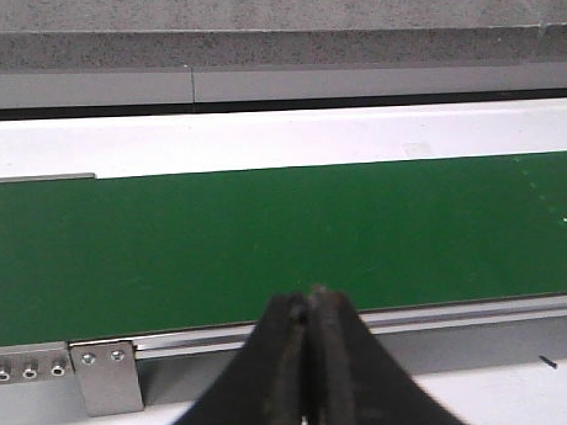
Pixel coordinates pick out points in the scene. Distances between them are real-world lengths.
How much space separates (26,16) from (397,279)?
1.495 feet

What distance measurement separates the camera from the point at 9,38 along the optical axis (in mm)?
578

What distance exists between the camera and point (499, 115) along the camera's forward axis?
26.65 inches

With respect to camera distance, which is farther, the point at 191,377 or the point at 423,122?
the point at 423,122

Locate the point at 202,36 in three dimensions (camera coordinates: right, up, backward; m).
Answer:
(-0.080, 0.175, -0.598)

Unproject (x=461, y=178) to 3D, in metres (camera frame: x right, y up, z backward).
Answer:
(0.141, 0.027, -0.473)

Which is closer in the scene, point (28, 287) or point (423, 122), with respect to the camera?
point (28, 287)

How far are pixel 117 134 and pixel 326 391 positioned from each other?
57.3 cm

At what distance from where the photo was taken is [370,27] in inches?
24.15

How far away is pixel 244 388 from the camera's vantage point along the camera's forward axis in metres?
0.083

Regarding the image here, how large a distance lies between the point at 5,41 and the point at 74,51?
0.061 metres

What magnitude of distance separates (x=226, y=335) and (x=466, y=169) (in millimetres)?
243

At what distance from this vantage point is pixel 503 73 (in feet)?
2.221

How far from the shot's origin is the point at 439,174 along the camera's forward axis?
0.477m

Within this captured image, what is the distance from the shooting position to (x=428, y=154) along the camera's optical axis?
616 mm

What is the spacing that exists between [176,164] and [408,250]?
27.0cm

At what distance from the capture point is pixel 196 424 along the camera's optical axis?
7.4 cm

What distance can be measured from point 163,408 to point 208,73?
361mm

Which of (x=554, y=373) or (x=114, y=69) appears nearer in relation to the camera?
(x=554, y=373)

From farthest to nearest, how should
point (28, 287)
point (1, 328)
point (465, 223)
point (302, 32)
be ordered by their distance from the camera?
point (302, 32), point (465, 223), point (28, 287), point (1, 328)

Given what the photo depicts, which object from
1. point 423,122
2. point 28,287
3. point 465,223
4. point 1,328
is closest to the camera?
point 1,328

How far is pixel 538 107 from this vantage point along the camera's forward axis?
2.267 ft

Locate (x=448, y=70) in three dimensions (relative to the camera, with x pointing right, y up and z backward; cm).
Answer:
(18.4, 15.8, -66.6)
